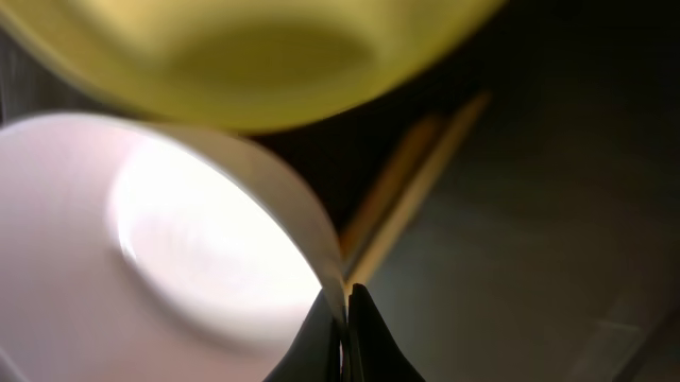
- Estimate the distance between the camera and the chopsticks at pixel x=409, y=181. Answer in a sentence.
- In this image, the depth of the chopsticks at pixel x=409, y=181 is roughly 5.4 inches.
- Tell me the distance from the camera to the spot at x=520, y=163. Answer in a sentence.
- The spot at x=520, y=163 appears at a camera distance of 5.2 inches.
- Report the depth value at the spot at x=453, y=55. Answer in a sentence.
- The depth of the spot at x=453, y=55 is 4.8 inches.
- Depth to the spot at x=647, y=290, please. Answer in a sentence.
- The estimated depth of the spot at x=647, y=290 from the camera is 5.6 inches.
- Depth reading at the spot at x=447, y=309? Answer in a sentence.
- The distance from the camera to the spot at x=447, y=309 is 6.0 inches.
